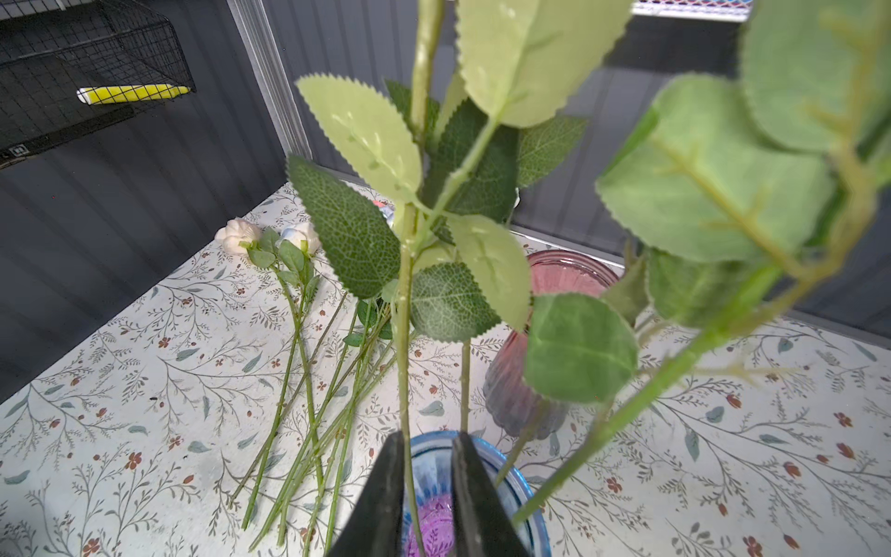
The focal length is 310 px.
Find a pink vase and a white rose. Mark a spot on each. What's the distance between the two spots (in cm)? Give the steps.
Pink vase: pixel (564, 271), depth ≈ 28.2 cm
White rose: pixel (239, 230), depth ≈ 57.5 cm
Difference in the image plane ≈ 47.5 cm
Depth difference = 57.5 - 28.2 = 29.3 cm
Straight-line distance = sqrt(difference in the image plane^2 + depth difference^2) = sqrt(47.5^2 + 29.3^2) = 55.8 cm
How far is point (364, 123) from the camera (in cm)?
8.6
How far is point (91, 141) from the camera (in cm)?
48.3
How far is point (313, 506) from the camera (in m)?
0.35
